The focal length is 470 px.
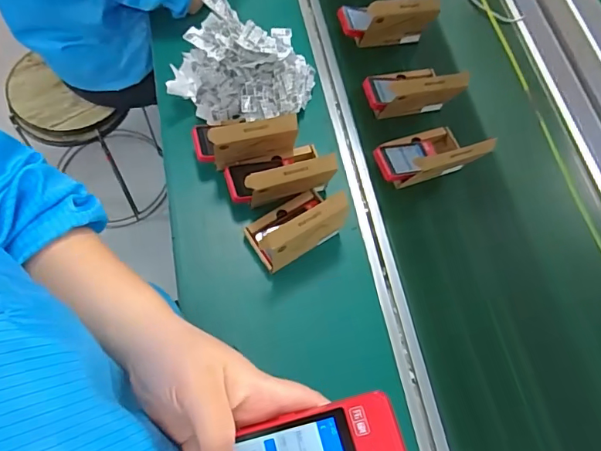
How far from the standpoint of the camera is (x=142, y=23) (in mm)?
963

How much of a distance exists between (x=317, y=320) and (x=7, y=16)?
0.915 metres

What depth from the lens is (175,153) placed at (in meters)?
0.804

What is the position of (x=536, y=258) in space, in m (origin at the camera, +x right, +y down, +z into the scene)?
(0.456, 0.063, 0.907)

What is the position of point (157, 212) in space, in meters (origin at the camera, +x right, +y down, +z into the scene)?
(-0.466, -0.041, 1.525)

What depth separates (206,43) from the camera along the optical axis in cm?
70.3

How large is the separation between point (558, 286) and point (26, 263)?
88.2 centimetres

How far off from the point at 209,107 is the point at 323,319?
1.335 feet

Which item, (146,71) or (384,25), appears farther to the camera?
(146,71)

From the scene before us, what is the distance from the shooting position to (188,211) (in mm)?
769

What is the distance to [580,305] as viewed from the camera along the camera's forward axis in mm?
861

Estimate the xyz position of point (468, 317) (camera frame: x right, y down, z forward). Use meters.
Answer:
(0.339, 0.186, 0.947)

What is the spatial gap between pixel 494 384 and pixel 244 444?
0.755m

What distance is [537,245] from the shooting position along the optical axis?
2.973 feet

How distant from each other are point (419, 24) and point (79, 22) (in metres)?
0.668

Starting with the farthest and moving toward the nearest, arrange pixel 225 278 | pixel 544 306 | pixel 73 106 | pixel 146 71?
pixel 73 106
pixel 146 71
pixel 544 306
pixel 225 278

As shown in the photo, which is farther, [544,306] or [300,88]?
[544,306]

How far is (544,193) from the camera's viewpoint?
0.891 m

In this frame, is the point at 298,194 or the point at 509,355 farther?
the point at 509,355

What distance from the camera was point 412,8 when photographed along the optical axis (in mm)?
854

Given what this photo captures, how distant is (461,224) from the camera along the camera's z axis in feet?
3.105

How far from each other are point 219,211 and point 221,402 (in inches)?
20.67

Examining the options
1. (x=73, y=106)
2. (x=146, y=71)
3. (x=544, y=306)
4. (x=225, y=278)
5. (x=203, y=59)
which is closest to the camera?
(x=225, y=278)
